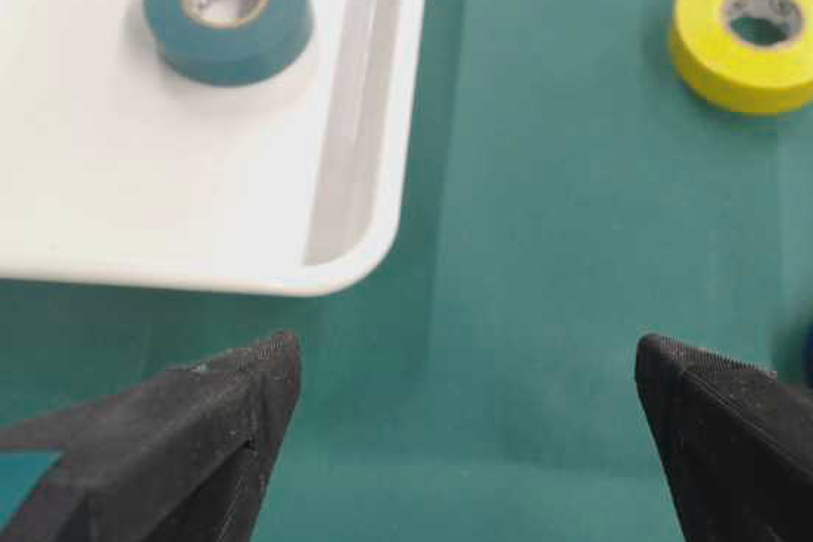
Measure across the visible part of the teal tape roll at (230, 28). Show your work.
Actual span ~ 6.8 cm
Edges: (150, 27), (312, 27)
Span in pixels = 312 - 150 = 162 px
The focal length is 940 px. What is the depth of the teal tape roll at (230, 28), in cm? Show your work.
Distance from the camera = focal length * actual span / span in pixels = 940 * 6.8 / 162 = 39.5 cm
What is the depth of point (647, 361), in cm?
15.8
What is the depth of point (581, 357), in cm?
35.7
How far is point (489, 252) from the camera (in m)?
0.37
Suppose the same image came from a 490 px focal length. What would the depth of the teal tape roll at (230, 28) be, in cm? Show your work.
Distance from the camera = focal length * actual span / span in pixels = 490 * 6.8 / 162 = 20.6 cm
